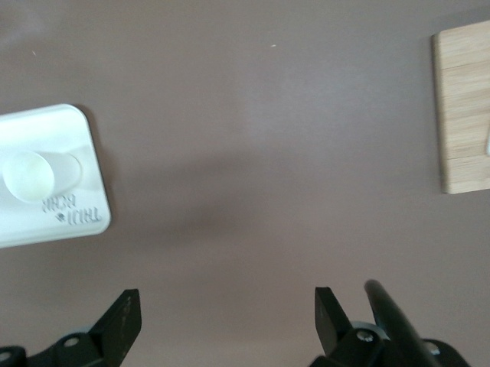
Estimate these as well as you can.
(1) State the distance between the gripper fingertips and the spot at (35, 174). Give it in cm.
Solution: 43 centimeters
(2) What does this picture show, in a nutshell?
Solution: It shows a robot gripper's view down onto a mostly bare brownish surface, with a white tray and a pale cup-like item on one side and a piece of light wood on the other.
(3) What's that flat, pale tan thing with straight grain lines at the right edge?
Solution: It looks like part of a wooden board, cut off by the edge of the photo.
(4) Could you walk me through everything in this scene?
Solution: A plain grayish-brown surface fills most of the view, with a white tray on the left holding a pale, cup-like object near some dark printed lettering. Part of a light wooden board shows at the right edge. Two black gripper fingers reach in from the bottom, with a dark curved piece beside the right one.
